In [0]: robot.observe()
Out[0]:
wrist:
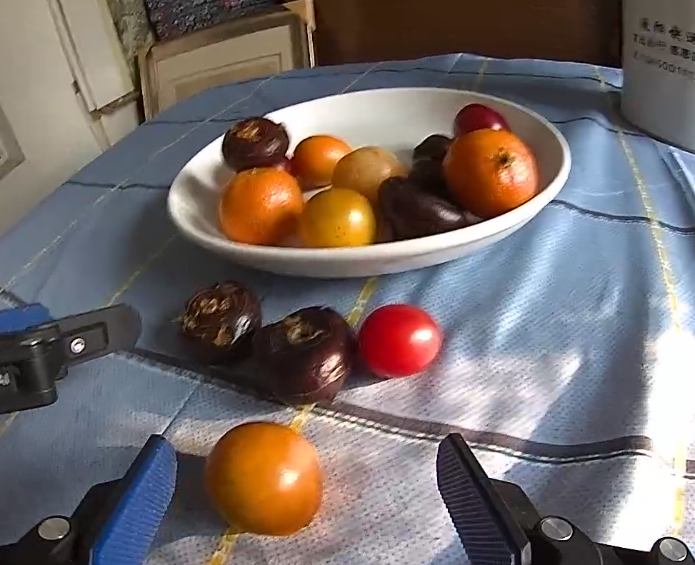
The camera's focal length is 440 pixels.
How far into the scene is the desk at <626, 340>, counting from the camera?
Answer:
16.4 centimetres
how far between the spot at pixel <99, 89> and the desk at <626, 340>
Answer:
157.5 centimetres
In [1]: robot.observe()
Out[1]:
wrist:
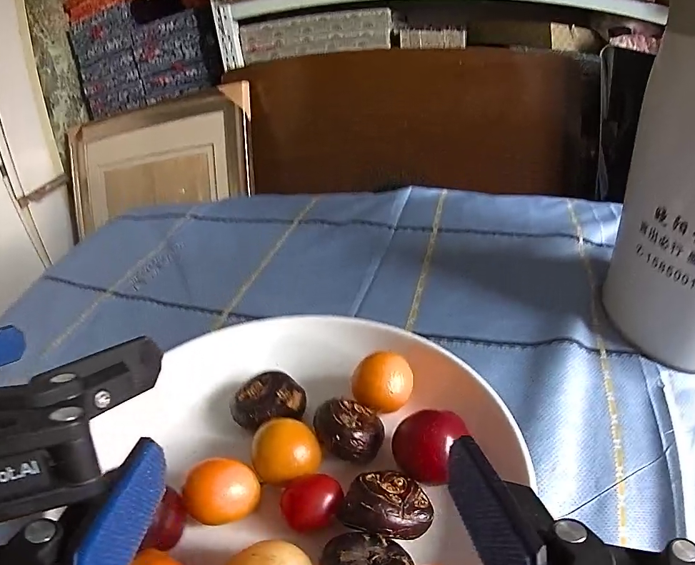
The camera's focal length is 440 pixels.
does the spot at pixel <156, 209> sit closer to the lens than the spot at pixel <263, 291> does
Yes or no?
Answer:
No
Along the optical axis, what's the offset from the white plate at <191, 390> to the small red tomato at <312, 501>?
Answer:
-8.7 centimetres
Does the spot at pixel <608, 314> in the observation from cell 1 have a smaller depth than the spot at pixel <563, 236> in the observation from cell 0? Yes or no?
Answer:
No
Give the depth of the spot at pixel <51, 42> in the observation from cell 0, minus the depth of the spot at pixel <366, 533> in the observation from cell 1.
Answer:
83.6 centimetres
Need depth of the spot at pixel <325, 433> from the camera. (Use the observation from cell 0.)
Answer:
15.8 centimetres
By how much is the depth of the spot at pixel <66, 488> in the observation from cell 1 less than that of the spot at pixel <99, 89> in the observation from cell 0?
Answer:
114.7 centimetres
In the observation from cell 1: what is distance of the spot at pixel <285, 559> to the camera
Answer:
14.7 centimetres
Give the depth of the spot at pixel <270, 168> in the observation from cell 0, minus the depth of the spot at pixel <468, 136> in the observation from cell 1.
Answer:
-74.7 centimetres
